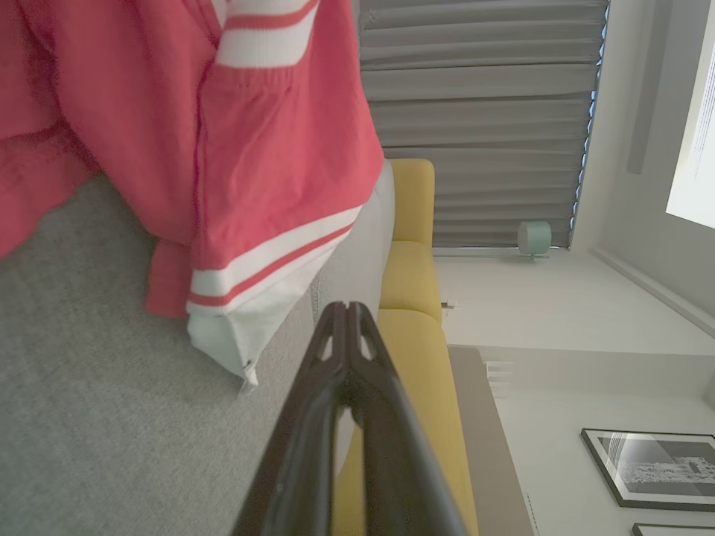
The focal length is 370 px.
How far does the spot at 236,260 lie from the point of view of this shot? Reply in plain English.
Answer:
The camera is separated from the spot at 236,260 by 12.3 centimetres.
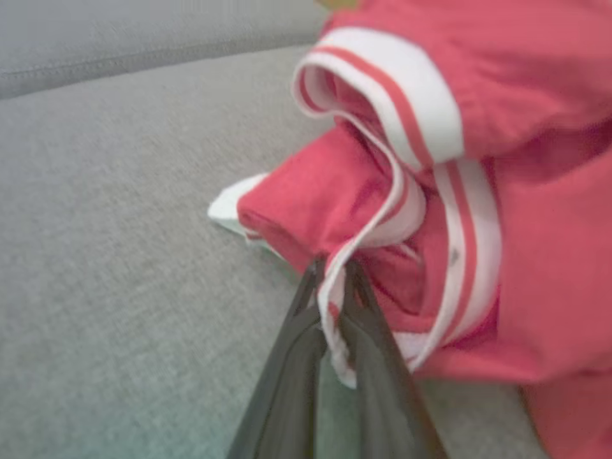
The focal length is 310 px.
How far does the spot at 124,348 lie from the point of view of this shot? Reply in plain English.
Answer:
The camera is separated from the spot at 124,348 by 10.0 centimetres.
